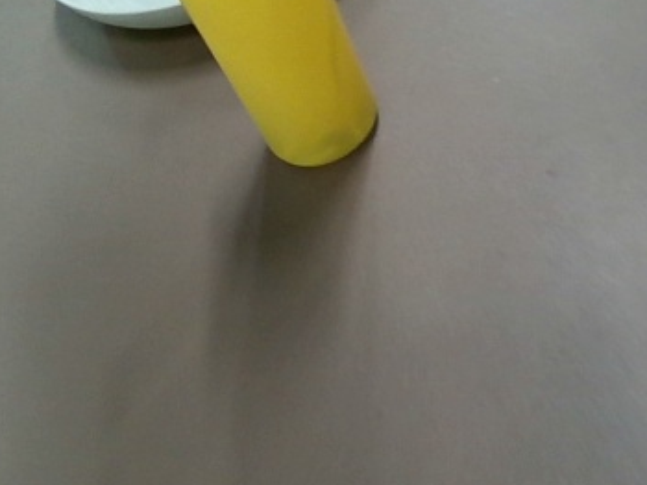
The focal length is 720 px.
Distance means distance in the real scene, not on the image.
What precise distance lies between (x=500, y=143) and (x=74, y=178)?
18.1 centimetres

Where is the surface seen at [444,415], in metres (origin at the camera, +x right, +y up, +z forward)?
(0.034, -0.049, 0.200)

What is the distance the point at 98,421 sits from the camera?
240mm

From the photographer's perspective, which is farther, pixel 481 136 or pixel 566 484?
pixel 481 136

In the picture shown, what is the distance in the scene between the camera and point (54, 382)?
25.6cm

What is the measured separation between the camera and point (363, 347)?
0.727 ft

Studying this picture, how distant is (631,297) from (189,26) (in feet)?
0.808

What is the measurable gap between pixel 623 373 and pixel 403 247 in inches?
3.22

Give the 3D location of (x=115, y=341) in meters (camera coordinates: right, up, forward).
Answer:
(-0.072, -0.035, 0.257)

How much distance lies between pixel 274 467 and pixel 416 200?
100mm

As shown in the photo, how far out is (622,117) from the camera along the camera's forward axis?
0.779 feet

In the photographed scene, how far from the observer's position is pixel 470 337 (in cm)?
21.1

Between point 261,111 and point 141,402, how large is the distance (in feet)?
0.341

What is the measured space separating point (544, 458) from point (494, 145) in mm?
113

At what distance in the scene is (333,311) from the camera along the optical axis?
0.233 metres

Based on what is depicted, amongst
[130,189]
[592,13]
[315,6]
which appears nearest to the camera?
[315,6]

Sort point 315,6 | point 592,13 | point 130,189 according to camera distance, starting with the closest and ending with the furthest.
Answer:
point 315,6, point 592,13, point 130,189

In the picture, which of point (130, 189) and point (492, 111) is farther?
point (130, 189)

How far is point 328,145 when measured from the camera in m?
0.258

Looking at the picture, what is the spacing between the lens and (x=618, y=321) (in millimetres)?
197

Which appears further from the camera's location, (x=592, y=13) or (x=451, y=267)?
(x=592, y=13)

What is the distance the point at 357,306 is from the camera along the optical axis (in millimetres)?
231

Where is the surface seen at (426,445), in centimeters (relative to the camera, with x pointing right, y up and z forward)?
(2.9, -5.7, 19.7)
